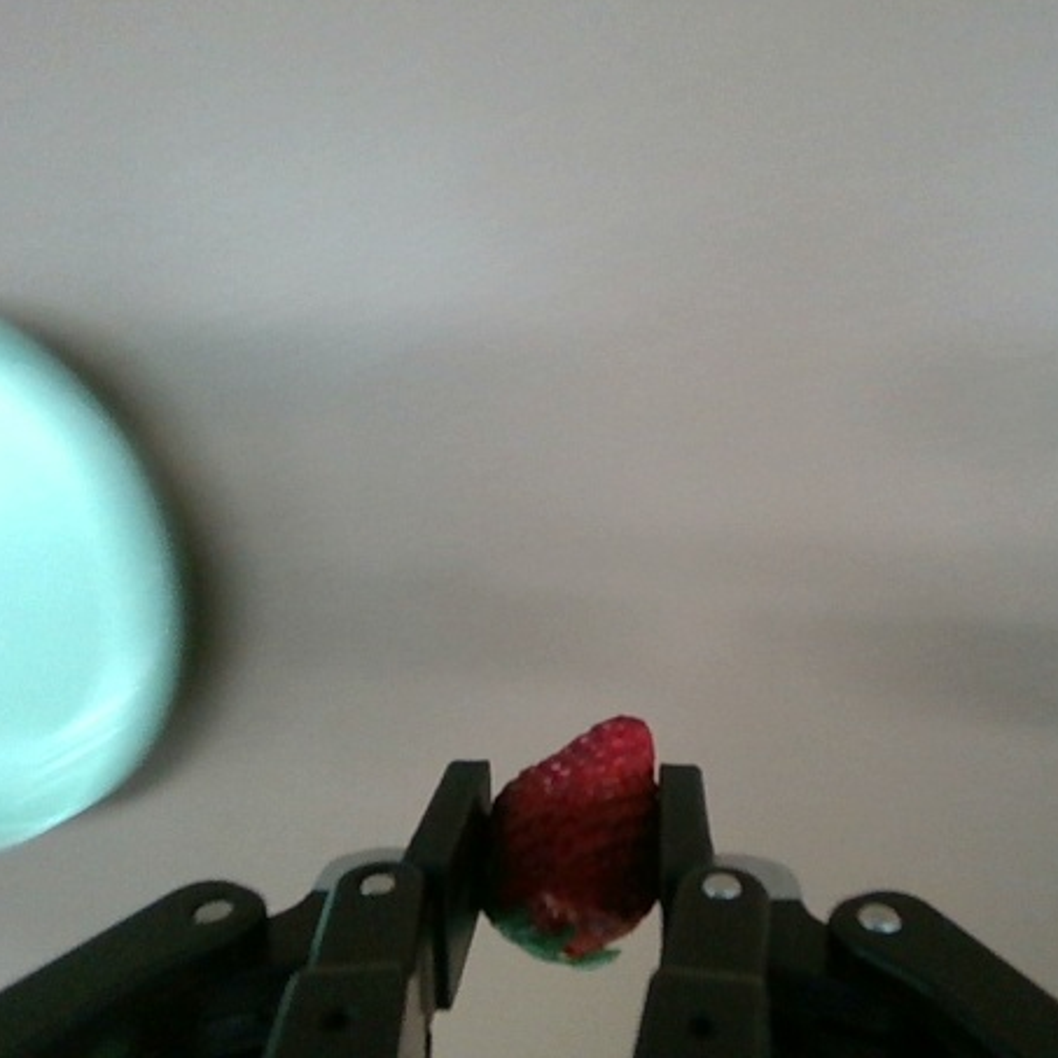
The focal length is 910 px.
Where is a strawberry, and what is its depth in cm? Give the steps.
Pixel: (575, 839)
Opposite edges: (568, 963), (576, 739)
Span in the image = sqrt((576 - 568)**2 + (963 - 739)**2) = 224 px
Real span ~ 3.4 cm
Depth = focal length * real span / span in the image = 910 * 3.4 / 224 = 13.8 cm
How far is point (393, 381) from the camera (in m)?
0.293
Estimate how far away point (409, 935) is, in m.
0.105
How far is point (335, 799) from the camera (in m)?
0.332
